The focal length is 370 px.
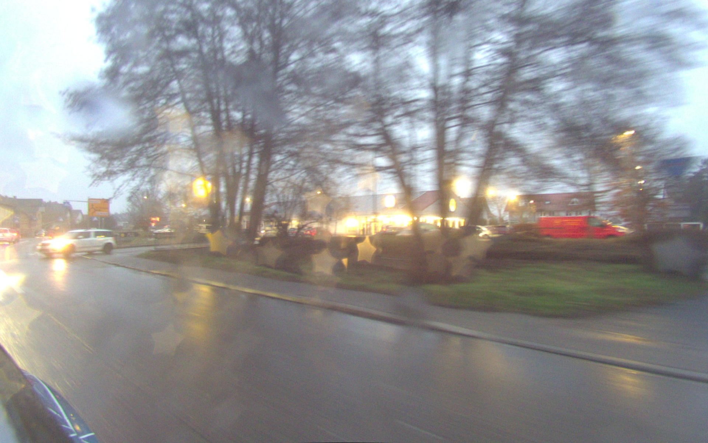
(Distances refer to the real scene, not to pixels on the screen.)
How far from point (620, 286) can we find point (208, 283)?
10.0 meters

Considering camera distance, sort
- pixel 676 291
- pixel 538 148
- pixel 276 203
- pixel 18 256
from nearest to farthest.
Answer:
pixel 538 148 → pixel 676 291 → pixel 276 203 → pixel 18 256

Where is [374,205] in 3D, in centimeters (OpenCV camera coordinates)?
(161, -88, 2326)

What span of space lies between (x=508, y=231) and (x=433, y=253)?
209 inches

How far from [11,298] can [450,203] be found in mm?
11727

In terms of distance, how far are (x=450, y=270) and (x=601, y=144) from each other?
514 centimetres

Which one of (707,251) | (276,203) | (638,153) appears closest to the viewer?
(707,251)

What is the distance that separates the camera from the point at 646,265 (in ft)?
31.9

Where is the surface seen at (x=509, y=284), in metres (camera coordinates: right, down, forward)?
(3.59, 1.40, 8.21)

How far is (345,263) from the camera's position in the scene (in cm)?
1741

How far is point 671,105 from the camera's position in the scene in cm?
710

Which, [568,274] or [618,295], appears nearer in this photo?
[618,295]

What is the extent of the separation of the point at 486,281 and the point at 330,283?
7.22m

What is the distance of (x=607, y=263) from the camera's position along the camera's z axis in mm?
10425

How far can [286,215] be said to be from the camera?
88.3 feet

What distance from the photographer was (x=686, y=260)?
338 inches

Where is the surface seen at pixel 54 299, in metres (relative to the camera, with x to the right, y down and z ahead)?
(-6.47, 1.69, 8.11)

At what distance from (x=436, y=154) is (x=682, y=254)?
6481 mm

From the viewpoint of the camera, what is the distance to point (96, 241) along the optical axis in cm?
2391

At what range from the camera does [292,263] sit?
20302mm

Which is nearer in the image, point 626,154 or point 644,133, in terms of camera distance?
point 626,154

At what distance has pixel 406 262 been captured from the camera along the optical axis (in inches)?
574

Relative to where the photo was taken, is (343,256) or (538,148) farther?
(343,256)
